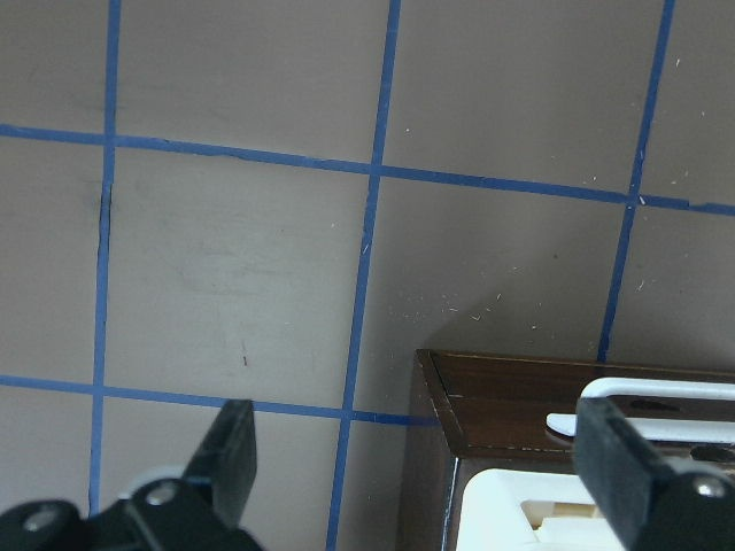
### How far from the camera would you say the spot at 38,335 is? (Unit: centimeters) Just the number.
50.0

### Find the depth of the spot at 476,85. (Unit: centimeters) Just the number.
47.8

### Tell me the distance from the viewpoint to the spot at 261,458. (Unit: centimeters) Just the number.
52.4

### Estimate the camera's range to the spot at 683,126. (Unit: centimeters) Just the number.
48.8

